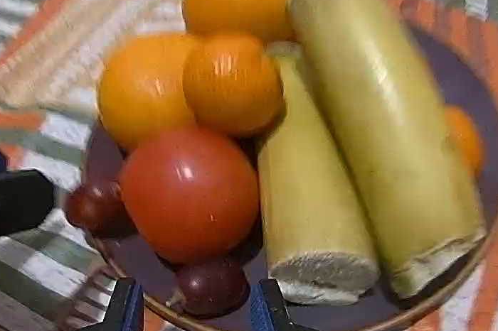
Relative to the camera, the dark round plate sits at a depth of 0.129 m.
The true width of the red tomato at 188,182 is 0.045 m.
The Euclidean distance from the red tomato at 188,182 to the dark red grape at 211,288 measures 0.035 m.
